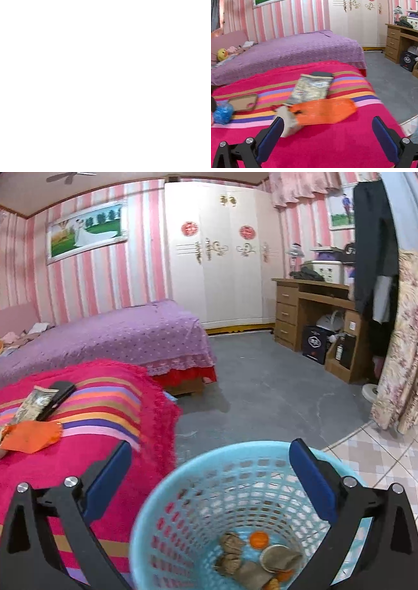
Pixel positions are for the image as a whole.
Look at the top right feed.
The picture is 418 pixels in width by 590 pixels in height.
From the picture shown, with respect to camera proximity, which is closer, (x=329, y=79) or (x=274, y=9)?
(x=329, y=79)

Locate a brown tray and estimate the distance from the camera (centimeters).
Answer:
[243,102], 32.5 centimeters

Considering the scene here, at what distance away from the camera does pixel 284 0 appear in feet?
7.046

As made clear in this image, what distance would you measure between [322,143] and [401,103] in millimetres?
1082

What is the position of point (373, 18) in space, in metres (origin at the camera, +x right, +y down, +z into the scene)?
(1.346, -1.593, 1.978)

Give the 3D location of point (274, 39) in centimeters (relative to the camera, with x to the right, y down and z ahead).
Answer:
(-91.3, -100.7, 223.6)

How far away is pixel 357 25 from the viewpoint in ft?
6.842

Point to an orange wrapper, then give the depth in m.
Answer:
(324, 112), 0.236 m

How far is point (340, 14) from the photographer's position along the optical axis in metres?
1.952

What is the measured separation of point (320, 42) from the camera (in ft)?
3.493

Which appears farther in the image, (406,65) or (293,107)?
(406,65)

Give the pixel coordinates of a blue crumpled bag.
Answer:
[223,113]

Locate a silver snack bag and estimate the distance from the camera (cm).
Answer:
[310, 88], 29.7 cm

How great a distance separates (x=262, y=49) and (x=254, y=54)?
0.253 meters

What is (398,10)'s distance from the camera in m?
1.265

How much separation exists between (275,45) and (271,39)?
1067 mm

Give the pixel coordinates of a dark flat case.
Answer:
(323, 75)

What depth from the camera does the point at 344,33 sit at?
7.152 ft

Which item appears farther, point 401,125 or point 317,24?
point 317,24

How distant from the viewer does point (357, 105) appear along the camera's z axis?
0.252 meters

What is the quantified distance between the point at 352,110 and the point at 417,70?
5.849ft

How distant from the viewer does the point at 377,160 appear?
0.131m

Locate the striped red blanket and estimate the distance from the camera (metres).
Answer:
(324, 152), 0.169 metres
